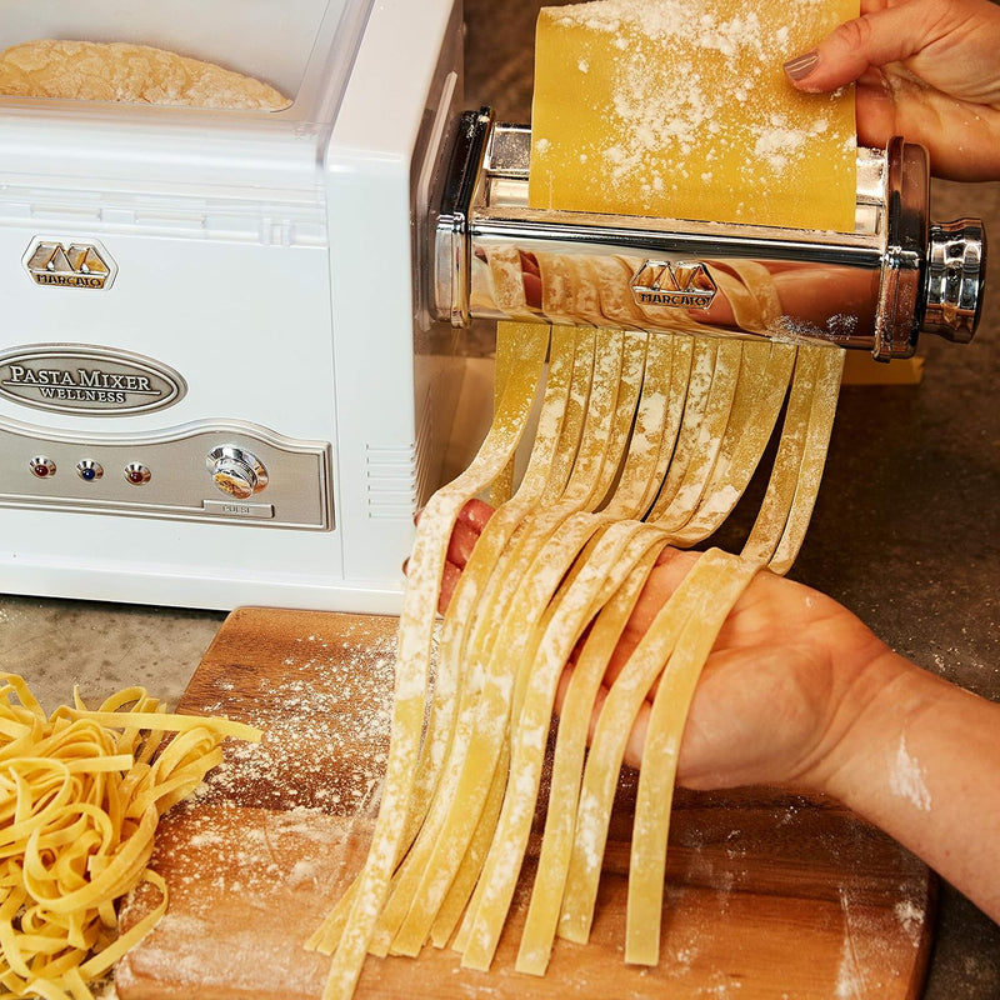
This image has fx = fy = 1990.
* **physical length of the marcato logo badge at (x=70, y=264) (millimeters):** 40
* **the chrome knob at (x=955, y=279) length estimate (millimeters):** 52
